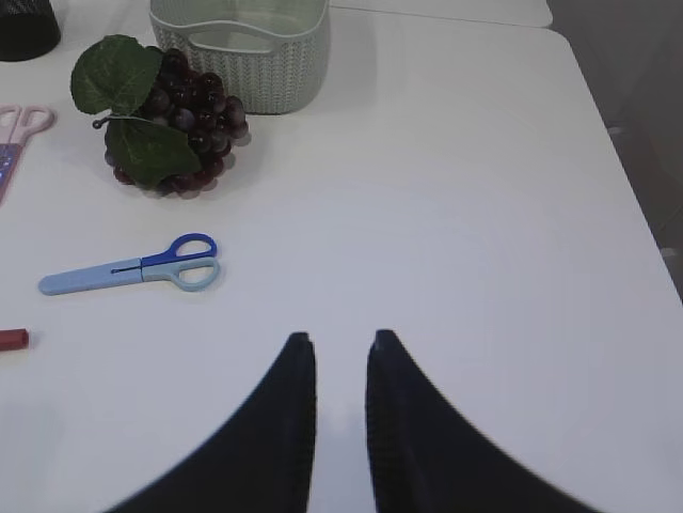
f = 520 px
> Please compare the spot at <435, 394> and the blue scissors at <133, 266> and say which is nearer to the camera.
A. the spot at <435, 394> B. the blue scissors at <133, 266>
A.
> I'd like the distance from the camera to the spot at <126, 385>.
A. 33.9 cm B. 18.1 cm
A.
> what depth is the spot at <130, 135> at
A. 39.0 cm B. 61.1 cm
A.
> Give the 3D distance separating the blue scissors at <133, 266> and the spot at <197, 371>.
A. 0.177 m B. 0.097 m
B.
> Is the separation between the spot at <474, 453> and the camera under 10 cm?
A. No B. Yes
B.
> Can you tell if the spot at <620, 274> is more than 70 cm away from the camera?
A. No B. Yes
A.
